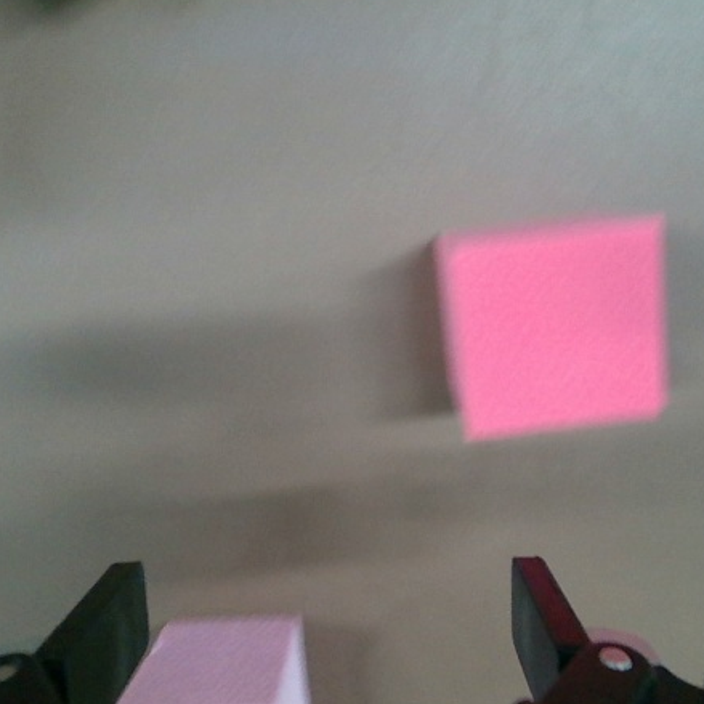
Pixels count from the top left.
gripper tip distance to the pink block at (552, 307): 10 cm.
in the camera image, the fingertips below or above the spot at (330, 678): Above.
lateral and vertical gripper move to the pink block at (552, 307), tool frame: Right by 6 cm; up by 7 cm.
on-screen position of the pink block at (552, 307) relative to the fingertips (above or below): Above.
